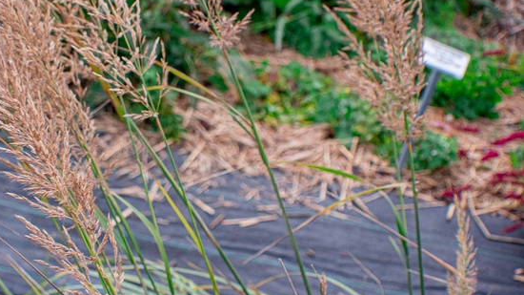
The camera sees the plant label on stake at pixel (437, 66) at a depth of 1.19 meters.
